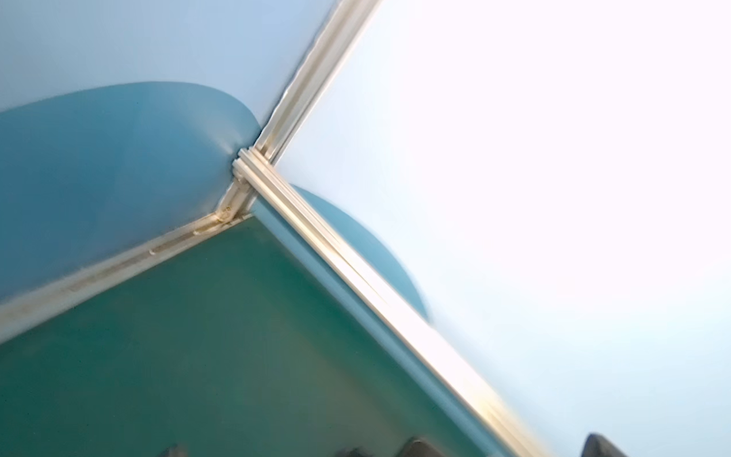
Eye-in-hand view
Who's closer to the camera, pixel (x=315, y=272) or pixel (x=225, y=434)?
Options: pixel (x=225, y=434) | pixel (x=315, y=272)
pixel (x=225, y=434)
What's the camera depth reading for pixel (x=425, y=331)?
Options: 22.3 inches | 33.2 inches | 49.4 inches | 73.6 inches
22.3 inches
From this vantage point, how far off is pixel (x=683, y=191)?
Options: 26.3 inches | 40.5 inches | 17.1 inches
17.1 inches
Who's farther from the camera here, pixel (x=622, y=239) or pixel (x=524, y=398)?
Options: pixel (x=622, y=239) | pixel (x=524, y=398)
pixel (x=524, y=398)
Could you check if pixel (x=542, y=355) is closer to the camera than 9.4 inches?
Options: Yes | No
No
